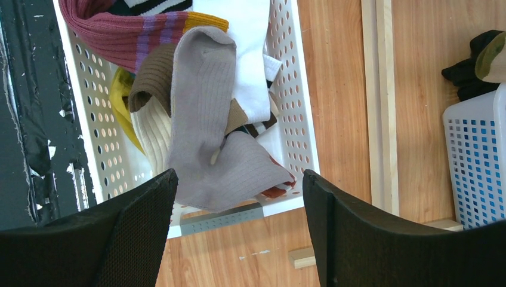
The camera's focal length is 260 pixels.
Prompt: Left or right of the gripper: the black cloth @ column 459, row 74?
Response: right

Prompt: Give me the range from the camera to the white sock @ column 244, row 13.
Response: 26.4 cm

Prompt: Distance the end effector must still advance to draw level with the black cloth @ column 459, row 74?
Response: 22.1 cm

